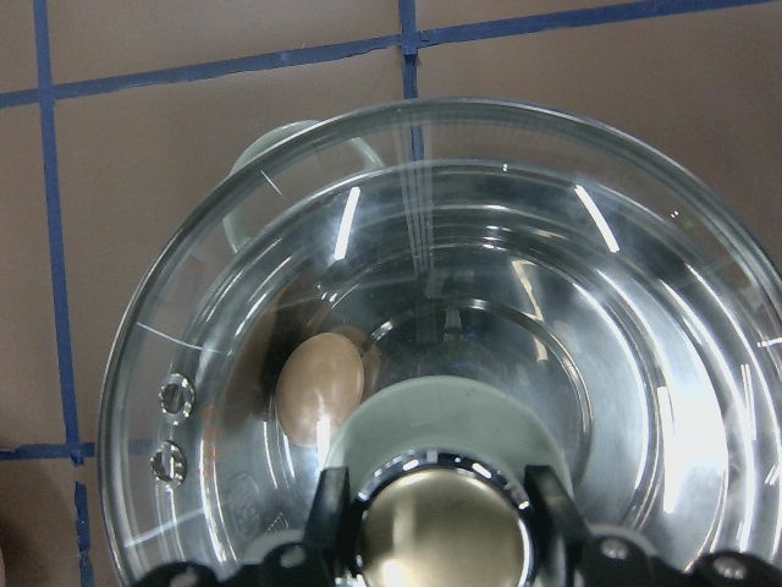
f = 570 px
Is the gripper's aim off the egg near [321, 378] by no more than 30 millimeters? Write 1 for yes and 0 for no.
0

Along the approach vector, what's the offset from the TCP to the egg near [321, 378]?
117 millimeters

